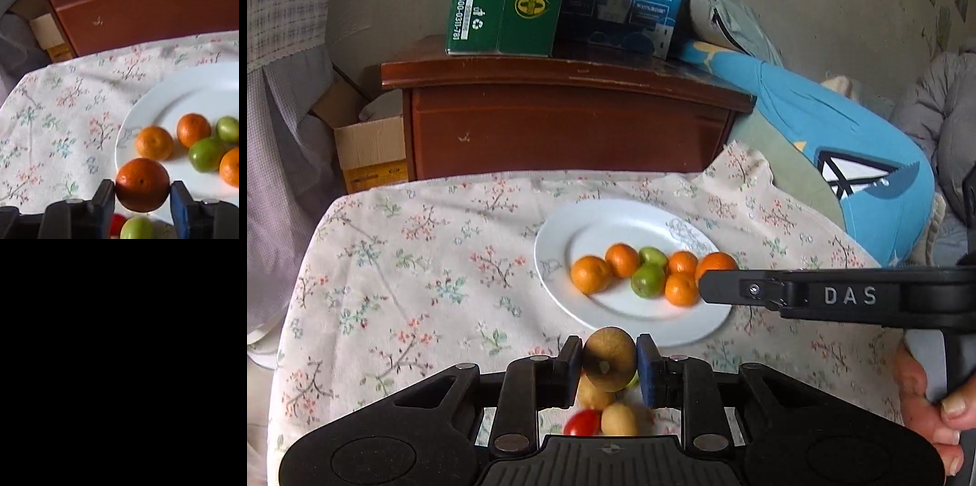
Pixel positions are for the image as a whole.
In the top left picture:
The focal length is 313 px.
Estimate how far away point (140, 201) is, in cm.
13.9
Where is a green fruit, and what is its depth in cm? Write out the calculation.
Position in the image: (137, 236)
Opposite edges: (119, 236), (155, 236)
Size in the image = 155 − 119 = 36 px
Physical size ≈ 2.7 cm
Depth = focal length × physical size / size in the image = 313 × 2.7 / 36 = 23.5 cm
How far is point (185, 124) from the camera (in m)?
0.283
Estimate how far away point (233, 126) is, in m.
0.271
